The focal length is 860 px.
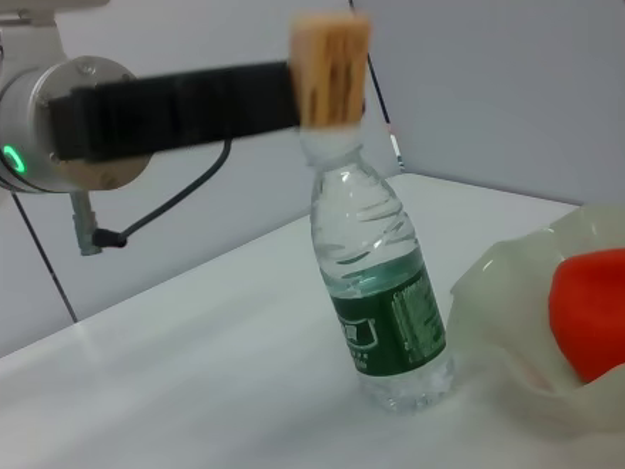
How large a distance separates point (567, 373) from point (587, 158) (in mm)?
262

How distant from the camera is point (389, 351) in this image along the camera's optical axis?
1.628 ft

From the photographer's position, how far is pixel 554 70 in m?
0.686

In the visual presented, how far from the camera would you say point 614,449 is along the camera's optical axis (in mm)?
424

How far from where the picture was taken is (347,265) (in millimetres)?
483

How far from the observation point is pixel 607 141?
0.664 m

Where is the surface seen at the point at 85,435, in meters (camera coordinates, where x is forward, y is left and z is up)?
(0.633, 0.167, -0.149)

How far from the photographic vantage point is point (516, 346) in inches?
20.05

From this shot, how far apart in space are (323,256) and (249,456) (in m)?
0.137

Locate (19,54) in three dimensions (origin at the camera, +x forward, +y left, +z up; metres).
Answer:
(0.385, 0.130, 0.079)

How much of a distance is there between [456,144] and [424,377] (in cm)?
41.6

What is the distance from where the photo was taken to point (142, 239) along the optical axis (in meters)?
0.909

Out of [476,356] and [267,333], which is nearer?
[476,356]

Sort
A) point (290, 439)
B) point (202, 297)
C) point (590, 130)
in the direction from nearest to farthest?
point (290, 439), point (590, 130), point (202, 297)

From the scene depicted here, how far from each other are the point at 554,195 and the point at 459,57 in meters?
0.156

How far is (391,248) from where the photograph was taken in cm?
48.0

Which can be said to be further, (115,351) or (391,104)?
(391,104)

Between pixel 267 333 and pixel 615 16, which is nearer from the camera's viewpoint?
pixel 615 16

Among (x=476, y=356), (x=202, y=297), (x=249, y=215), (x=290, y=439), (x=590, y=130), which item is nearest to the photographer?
(x=476, y=356)

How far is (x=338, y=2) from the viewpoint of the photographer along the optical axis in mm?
937

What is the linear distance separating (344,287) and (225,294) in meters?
0.341

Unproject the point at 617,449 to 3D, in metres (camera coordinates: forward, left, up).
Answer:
(0.423, -0.149, -0.106)

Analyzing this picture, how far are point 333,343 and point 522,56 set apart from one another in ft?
0.938
